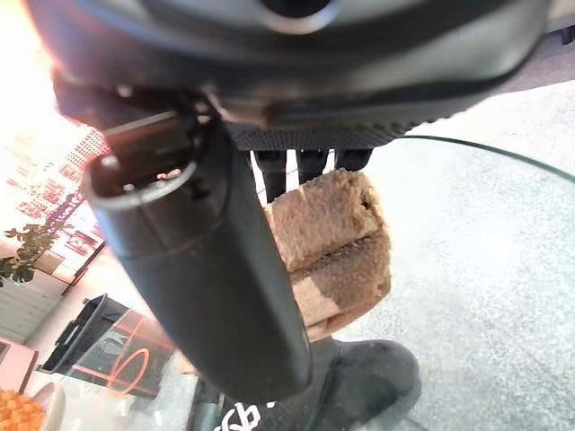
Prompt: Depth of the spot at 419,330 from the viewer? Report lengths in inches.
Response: 18.9 inches

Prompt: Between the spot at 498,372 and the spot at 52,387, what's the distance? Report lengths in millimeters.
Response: 618 millimeters

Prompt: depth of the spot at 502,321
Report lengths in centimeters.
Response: 40.9 centimeters

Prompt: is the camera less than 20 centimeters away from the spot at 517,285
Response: no

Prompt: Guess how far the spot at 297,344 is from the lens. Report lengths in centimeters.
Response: 7.8 centimeters

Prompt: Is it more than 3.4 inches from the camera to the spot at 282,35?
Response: no

